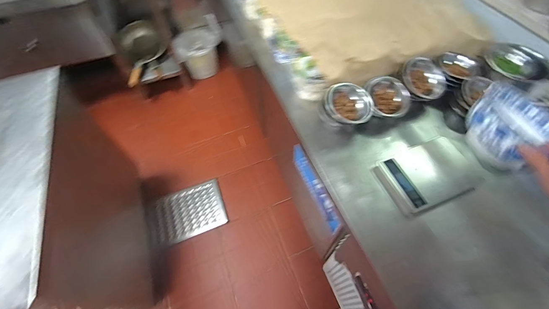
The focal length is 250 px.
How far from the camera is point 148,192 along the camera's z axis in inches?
57.25

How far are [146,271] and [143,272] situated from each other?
0.01 meters

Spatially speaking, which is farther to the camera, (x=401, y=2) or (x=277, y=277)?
(x=277, y=277)

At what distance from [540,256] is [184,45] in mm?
1981

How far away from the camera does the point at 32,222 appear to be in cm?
63.7

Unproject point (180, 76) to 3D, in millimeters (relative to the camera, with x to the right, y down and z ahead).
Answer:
(-670, -556, 1836)

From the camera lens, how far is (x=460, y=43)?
2.631 feet

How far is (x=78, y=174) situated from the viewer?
117.8 cm

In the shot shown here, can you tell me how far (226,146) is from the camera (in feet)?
5.65

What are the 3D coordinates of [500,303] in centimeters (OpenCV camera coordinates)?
(45.8, 30.1, 50.3)

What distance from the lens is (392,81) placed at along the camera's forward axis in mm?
747

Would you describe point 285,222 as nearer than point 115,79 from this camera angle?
Yes

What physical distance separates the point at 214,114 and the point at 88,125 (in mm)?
733

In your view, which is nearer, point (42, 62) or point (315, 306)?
point (315, 306)

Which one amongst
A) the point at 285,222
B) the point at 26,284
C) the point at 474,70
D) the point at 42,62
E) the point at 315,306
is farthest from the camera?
the point at 42,62

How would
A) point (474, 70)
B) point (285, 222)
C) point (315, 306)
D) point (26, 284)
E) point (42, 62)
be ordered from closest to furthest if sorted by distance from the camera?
point (26, 284), point (474, 70), point (315, 306), point (285, 222), point (42, 62)

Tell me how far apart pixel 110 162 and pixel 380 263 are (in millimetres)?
1298

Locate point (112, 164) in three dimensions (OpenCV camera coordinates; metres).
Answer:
(-0.807, 0.051, 1.305)

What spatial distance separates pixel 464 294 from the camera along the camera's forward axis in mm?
528

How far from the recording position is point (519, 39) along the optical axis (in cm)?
80.8

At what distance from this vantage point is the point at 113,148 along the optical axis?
1.31 meters

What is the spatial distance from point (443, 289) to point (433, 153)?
0.33 metres

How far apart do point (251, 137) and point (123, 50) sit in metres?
1.00
